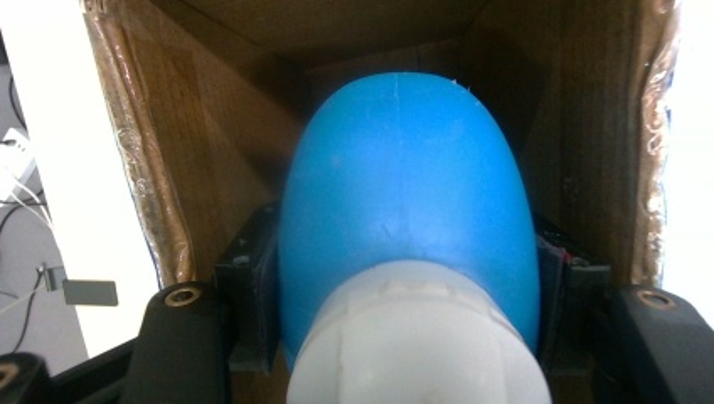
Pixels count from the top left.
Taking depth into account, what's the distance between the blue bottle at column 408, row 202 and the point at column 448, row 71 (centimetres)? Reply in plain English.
The point at column 448, row 71 lies at a distance from the blue bottle at column 408, row 202 of about 17.7 centimetres.
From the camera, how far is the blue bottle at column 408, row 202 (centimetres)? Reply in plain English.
The z-distance from the camera to the blue bottle at column 408, row 202 is 7.3 centimetres.
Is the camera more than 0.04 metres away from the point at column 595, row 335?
Yes.
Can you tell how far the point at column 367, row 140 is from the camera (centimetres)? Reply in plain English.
The distance between the lens and the point at column 367, row 140 is 7.7 centimetres.
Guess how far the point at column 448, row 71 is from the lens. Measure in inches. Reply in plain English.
In this image, the depth of the point at column 448, row 71 is roughly 8.8 inches.
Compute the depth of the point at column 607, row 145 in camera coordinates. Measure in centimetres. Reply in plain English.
The distance between the lens and the point at column 607, row 145 is 9.2 centimetres.
